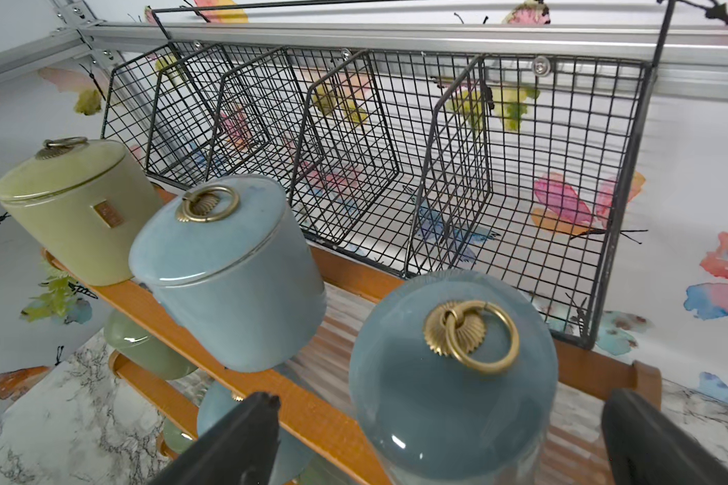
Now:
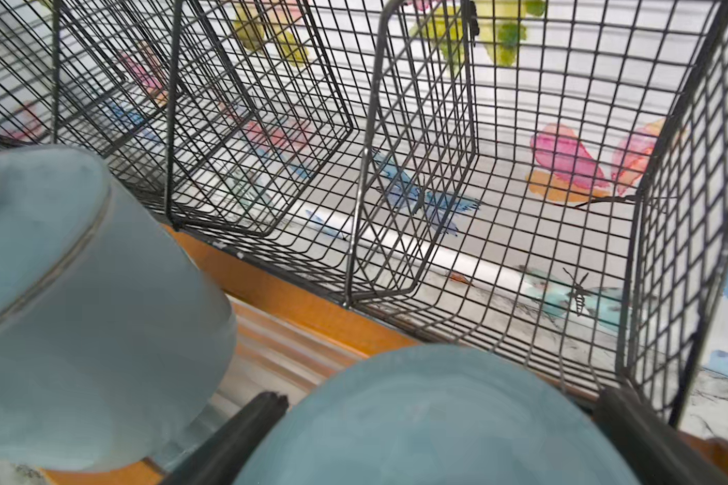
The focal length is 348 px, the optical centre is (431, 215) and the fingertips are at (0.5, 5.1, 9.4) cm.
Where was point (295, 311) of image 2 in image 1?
[365, 286]
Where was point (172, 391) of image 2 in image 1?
[291, 327]
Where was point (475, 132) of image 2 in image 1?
[490, 176]
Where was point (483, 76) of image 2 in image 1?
[495, 138]
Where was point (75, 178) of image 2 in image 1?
[273, 191]
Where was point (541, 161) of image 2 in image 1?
[538, 199]
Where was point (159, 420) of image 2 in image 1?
[283, 343]
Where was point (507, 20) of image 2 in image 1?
[511, 104]
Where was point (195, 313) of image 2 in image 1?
[310, 280]
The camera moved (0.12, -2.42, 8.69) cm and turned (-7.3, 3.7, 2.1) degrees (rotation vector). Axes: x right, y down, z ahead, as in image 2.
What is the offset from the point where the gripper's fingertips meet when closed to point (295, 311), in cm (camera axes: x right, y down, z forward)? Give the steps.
Same point in image 1: (365, 286)
Lens distortion: small
Without the rotation = (365, 286) rotated by (7.3, -3.7, -2.1) degrees = (345, 244)
Disparity in y = 244 - 311 = -67 px
Pixels from centre = 244 - 215 = 29 px
Depth = (focal length * move down - pixels from centre * move ahead) / disparity = (348 * (-2.42) - 29 * 8.69) / (-67) = (-842.16 - 252.01) / (-67) = -1094.17 / (-67) = 16.3 cm
Right of the camera: about -6.4 cm
Down from the camera: about 4.2 cm
Offset = (right, down, depth) - fingertips = (-6.4, 4.2, 16.3) - (0.5, 5.1, 9.4) = (-6.9, -0.9, 6.9) cm
Would the fingertips close on that exact spot? no
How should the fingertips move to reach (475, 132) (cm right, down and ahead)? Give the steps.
Same point in image 1: (490, 176)
Lens distortion: small
Without the rotation = (490, 176) rotated by (7.3, -3.7, -2.1) degrees = (466, 129)
Disparity in x = 466 - 475 = -9 px, too small to triangulate
Depth: about 28.4 cm
Right of the camera: about 3.5 cm
Down from the camera: about -6.3 cm
Offset = (right, down, depth) - fingertips = (3.5, -6.3, 28.4) - (0.5, 5.1, 9.4) = (3.0, -11.4, 19.0) cm
Would the fingertips close on that exact spot? no
